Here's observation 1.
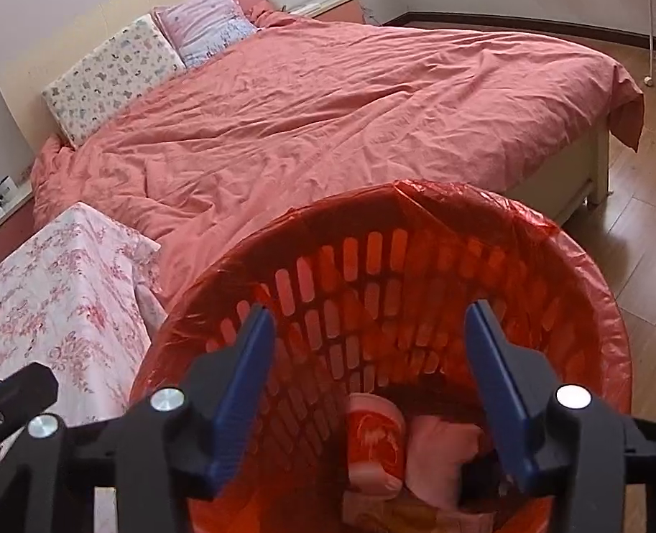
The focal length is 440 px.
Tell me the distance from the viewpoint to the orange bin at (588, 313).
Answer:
19.4cm
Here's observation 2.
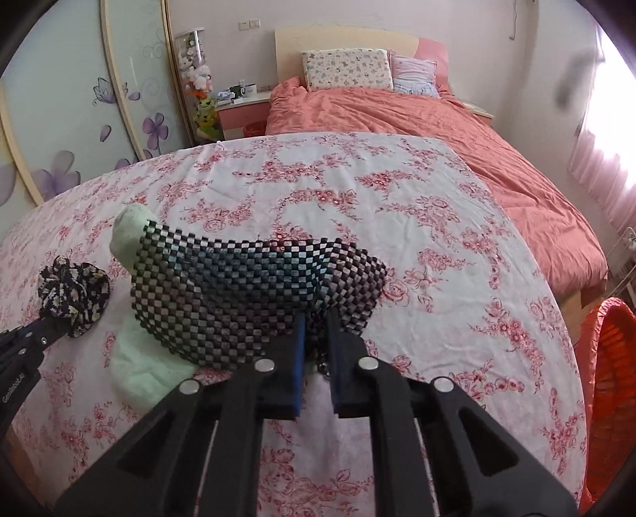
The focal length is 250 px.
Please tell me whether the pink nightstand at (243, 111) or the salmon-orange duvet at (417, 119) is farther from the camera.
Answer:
the pink nightstand
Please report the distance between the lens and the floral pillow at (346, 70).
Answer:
141.4cm
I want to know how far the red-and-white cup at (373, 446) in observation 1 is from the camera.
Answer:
37.1cm
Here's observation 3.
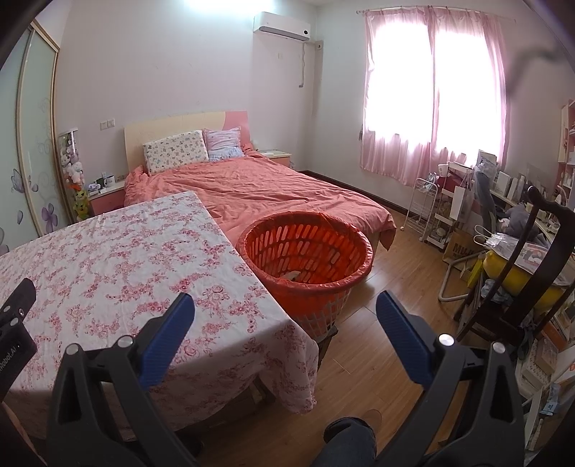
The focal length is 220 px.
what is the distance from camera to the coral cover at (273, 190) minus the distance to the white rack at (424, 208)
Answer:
-62.9cm
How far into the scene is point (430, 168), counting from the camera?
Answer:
187.8cm
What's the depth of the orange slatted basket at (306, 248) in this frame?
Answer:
62.2cm
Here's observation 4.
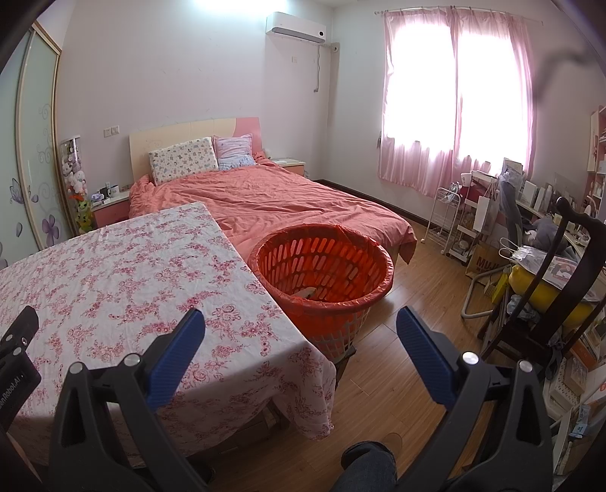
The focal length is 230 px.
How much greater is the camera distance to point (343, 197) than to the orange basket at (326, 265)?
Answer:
96.1cm
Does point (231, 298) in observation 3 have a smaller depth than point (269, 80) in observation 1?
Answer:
yes
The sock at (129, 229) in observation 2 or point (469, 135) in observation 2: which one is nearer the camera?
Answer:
the sock at (129, 229) in observation 2
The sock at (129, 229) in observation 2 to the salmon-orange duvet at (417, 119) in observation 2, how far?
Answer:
143.5cm
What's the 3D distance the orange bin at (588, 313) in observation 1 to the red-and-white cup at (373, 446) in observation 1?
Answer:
24.0cm
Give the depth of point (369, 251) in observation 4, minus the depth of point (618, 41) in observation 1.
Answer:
-121.9cm
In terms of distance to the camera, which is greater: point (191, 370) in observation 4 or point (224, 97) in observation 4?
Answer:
point (224, 97) in observation 4
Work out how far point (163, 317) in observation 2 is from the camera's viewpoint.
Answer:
11.2cm
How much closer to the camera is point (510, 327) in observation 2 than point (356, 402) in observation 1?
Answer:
28.9cm
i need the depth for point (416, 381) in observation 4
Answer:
87.9cm
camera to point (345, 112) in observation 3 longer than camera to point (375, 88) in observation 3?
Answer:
yes
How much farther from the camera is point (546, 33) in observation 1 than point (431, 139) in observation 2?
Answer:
177.4cm
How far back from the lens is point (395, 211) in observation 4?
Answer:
270.8cm
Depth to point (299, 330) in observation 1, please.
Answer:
36.8cm
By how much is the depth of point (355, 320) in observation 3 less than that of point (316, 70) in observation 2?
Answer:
26.6cm
